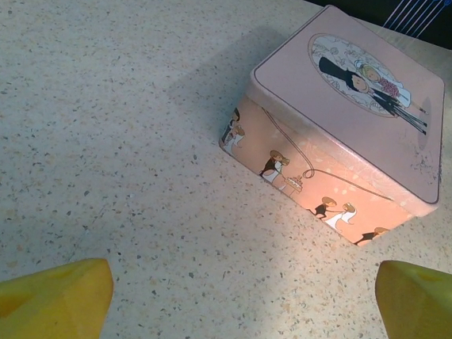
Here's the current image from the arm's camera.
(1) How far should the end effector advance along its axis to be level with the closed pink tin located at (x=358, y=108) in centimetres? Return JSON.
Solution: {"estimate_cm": 19.3}
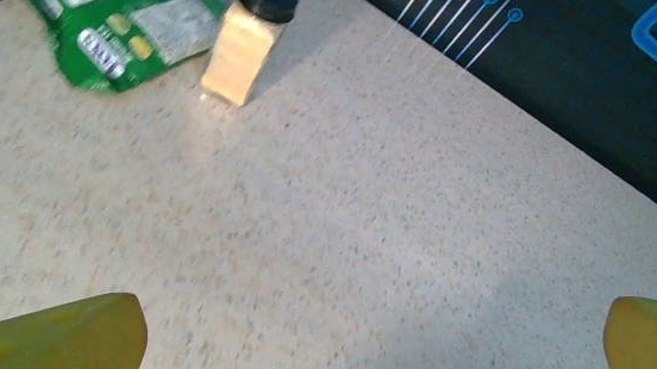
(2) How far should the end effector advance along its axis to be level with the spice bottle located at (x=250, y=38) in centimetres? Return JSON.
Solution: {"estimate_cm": 25.9}
